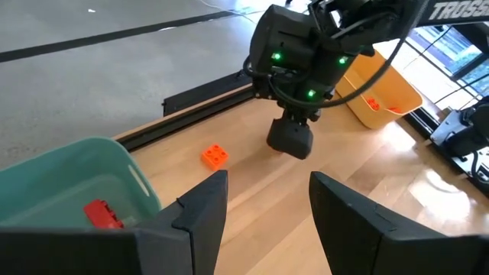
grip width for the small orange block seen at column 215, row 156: 4 cm
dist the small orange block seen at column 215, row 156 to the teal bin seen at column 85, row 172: 18 cm
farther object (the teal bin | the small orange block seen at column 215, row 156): the small orange block
